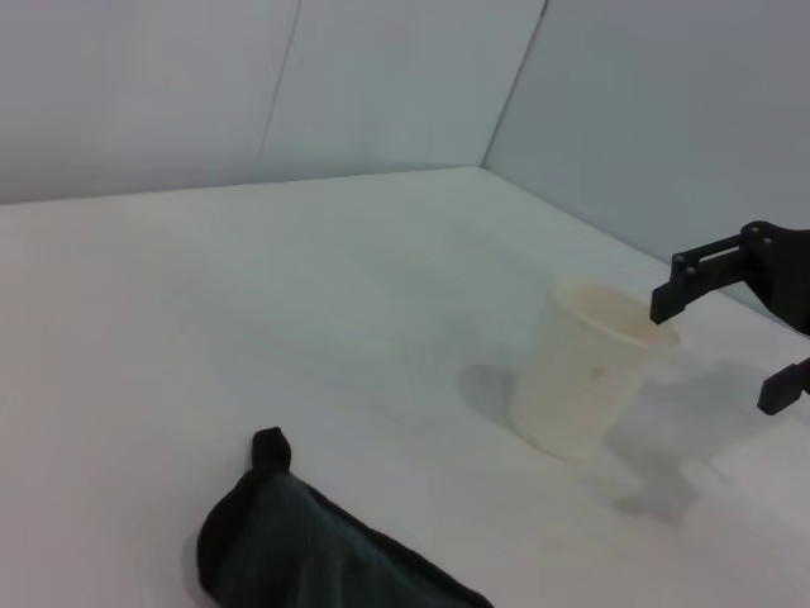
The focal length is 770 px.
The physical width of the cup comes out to 57 mm.
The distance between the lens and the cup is 381 mm.
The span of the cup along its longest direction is 98 mm.
